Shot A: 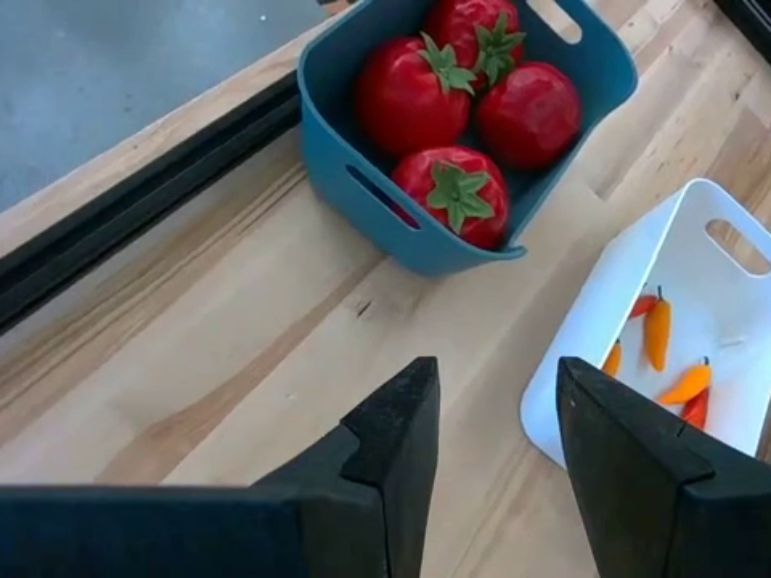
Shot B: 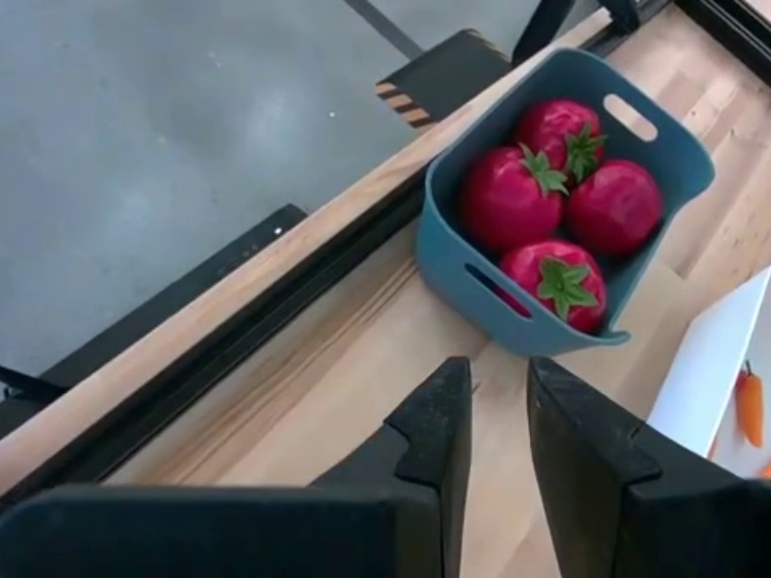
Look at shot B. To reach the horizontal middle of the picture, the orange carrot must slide left.
